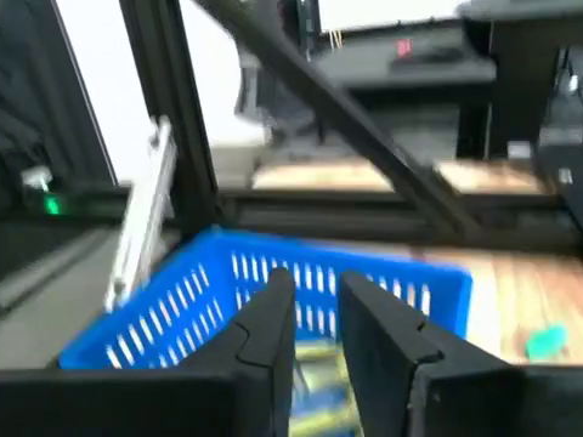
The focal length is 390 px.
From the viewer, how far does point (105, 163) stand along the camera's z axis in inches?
88.67

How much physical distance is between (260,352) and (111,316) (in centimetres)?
14.5

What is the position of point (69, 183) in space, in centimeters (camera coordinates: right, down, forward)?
(-26.4, -4.1, 46.3)

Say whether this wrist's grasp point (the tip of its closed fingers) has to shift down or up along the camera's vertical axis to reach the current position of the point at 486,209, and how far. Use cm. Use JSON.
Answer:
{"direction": "up", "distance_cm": 2.5}

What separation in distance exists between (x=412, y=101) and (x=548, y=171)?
0.336m

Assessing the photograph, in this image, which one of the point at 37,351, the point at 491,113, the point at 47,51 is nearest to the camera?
the point at 491,113

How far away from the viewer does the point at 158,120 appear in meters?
0.320

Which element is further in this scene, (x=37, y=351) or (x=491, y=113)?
(x=37, y=351)

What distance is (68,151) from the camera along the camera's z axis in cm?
203.8

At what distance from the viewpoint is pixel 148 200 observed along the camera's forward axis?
305 mm

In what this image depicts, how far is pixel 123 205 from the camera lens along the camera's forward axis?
16.04 inches

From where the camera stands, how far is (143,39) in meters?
0.289

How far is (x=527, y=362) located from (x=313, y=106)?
20.3cm

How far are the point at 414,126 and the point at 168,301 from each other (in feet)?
1.865

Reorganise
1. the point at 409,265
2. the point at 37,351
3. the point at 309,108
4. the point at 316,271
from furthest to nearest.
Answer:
1. the point at 37,351
2. the point at 309,108
3. the point at 316,271
4. the point at 409,265

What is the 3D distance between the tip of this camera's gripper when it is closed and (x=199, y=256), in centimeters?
13.9

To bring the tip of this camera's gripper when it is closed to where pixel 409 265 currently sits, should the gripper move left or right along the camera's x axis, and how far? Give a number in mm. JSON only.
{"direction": "right", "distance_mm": 49}

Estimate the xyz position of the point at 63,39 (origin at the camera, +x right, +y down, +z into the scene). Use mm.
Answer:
(-1143, -899, 1942)

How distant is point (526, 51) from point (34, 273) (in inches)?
85.49

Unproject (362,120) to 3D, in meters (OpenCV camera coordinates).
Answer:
(0.050, -0.069, 0.280)

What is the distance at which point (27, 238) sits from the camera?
6.216 feet

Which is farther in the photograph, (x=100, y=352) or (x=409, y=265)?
(x=409, y=265)

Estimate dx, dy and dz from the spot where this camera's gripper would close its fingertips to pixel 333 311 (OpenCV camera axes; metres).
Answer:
(0.015, 0.033, 0.112)

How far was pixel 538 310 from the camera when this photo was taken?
0.233 m

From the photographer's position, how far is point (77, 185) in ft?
1.514

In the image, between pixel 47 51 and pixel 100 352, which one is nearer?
pixel 100 352

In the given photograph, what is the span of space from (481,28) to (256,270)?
603 millimetres
